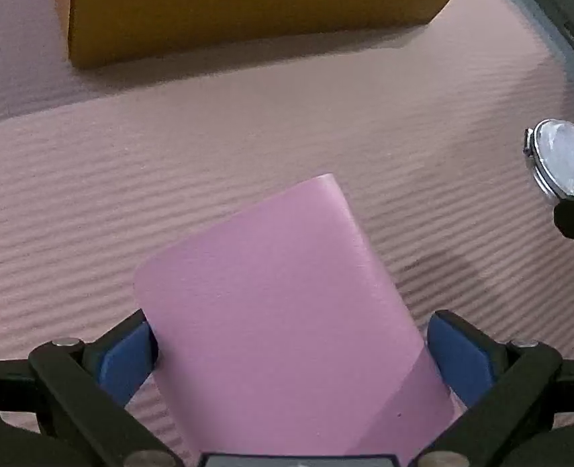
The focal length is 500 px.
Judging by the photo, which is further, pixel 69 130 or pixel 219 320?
pixel 69 130

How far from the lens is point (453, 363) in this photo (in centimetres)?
11.6

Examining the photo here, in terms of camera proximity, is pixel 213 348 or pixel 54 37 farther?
pixel 54 37

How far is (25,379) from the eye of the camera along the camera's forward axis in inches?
3.40

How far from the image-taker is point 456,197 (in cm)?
29.3

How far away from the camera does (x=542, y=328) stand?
0.276 metres

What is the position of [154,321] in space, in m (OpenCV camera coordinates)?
(-0.035, 0.023, 0.127)

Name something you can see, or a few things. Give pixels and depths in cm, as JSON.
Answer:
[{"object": "pink wallet", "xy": [289, 326], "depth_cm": 12.2}]

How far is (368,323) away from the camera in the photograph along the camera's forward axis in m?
0.122

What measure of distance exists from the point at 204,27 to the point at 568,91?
0.347 metres

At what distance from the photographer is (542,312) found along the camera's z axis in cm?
28.1

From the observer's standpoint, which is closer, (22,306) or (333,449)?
(333,449)

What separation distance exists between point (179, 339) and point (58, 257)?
4.27 inches

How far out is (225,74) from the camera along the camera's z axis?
0.898 ft

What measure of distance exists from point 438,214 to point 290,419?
0.642 ft

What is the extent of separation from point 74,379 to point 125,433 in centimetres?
2.1

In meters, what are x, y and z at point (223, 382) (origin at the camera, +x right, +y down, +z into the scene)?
(-0.016, 0.038, 0.122)

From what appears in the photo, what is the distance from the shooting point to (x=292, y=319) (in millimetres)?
122
